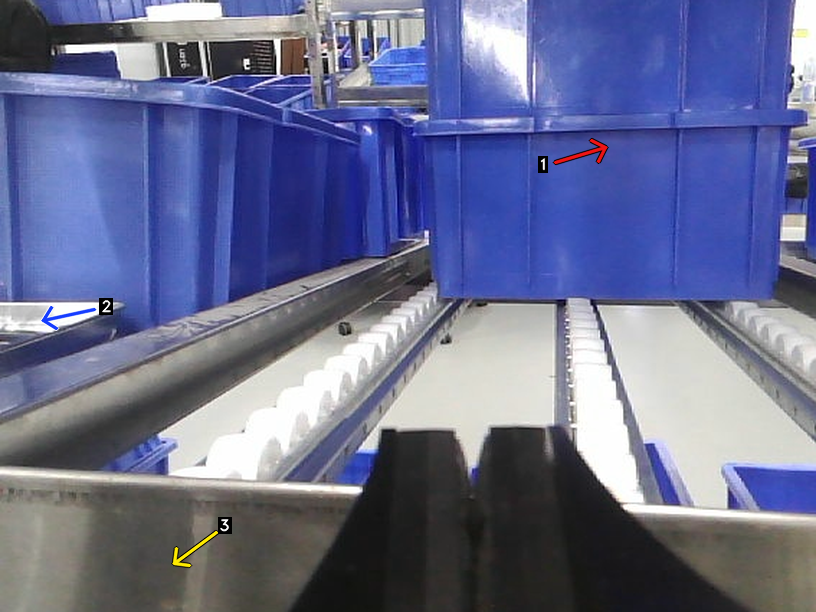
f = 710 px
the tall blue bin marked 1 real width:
16 cm
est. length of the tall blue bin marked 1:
33 cm
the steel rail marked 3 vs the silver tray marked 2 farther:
the silver tray
